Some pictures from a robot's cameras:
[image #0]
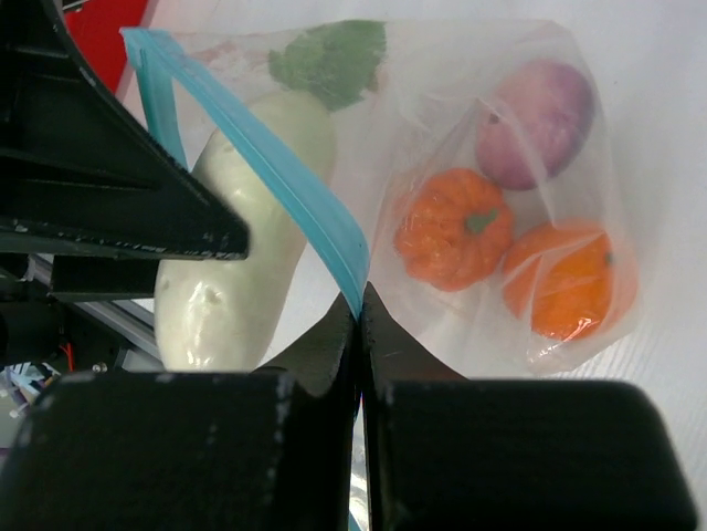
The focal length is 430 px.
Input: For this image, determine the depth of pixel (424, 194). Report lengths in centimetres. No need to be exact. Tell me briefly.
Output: Roughly 31 cm from the viewpoint.
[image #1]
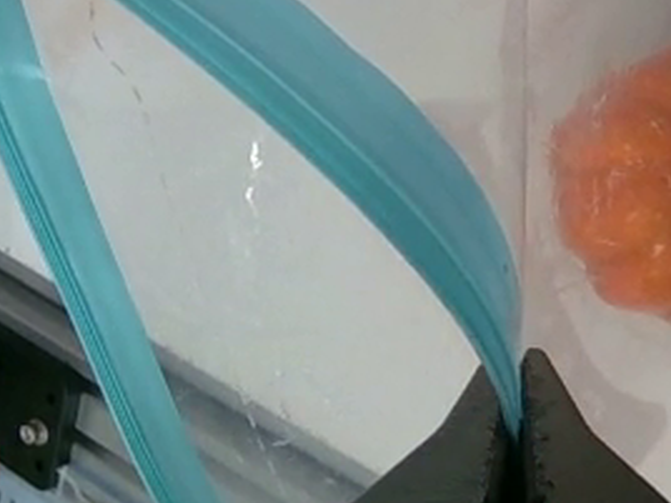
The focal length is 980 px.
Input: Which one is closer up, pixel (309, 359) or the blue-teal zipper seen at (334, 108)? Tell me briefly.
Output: The blue-teal zipper seen at (334, 108), it seems.
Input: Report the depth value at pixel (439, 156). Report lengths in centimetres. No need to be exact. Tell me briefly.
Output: It's roughly 13 cm from the lens.
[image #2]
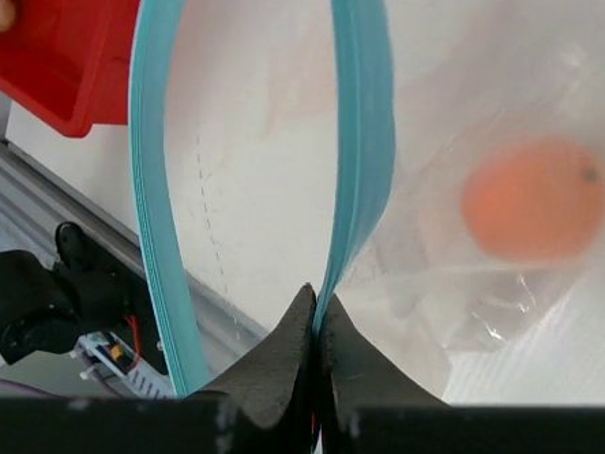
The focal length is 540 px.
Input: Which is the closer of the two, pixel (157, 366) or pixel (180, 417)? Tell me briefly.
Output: Pixel (180, 417) is closer.
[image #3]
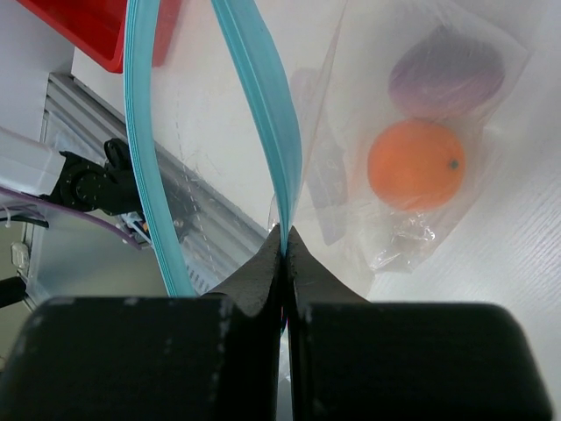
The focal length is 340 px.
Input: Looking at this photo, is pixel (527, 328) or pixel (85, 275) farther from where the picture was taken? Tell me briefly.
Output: Pixel (85, 275) lies farther out.
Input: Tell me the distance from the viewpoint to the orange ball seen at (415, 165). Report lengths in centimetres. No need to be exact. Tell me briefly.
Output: It's about 32 cm away.
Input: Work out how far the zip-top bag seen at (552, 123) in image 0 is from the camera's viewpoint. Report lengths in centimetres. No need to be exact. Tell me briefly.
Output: 29 cm or so.
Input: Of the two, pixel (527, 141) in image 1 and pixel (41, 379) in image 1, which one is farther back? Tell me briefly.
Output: My answer is pixel (41, 379) in image 1.
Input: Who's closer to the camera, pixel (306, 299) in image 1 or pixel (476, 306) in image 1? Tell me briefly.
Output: It's pixel (476, 306) in image 1.
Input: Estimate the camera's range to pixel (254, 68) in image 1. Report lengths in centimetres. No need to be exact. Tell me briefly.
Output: Looks like 12 cm.
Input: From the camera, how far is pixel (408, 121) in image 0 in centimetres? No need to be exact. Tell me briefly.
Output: 35 cm from the camera.
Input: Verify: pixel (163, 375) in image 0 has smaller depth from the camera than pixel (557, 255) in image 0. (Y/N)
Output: Y
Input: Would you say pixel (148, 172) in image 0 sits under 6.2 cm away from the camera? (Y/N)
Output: N
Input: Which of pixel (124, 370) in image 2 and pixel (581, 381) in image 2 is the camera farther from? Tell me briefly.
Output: Pixel (124, 370) in image 2, it's more distant.
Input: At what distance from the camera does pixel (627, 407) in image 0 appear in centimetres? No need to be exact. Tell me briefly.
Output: I'd say 3 cm.
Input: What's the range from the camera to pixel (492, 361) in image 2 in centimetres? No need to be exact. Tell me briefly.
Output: 36 cm, roughly.
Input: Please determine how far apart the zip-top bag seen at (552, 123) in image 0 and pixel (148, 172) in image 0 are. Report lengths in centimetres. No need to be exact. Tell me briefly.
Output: That's roughly 26 cm.
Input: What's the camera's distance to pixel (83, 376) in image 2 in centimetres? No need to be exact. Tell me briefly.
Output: It's about 60 cm away.
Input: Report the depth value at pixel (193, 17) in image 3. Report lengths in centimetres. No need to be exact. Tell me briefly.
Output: Looks like 43 cm.
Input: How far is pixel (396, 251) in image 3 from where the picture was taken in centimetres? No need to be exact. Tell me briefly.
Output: It's 35 cm away.
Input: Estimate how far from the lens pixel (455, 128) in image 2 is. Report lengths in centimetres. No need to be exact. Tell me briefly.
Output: Looks like 37 cm.
